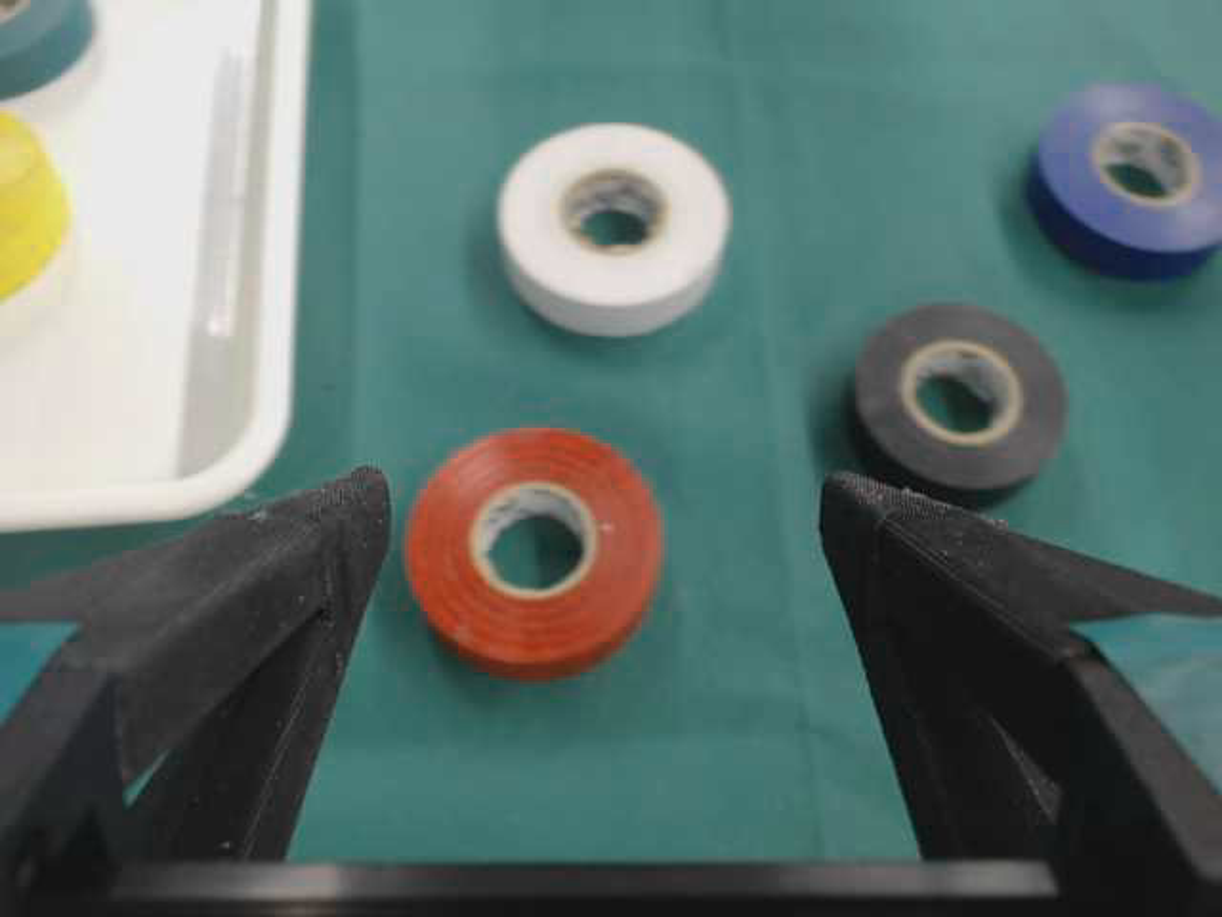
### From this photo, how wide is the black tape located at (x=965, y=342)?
6.6 centimetres

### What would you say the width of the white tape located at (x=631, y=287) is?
7.7 centimetres

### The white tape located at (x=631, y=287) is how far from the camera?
39.6 centimetres

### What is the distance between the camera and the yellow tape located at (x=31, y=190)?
40.2 centimetres

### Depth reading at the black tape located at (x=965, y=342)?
39.1 centimetres

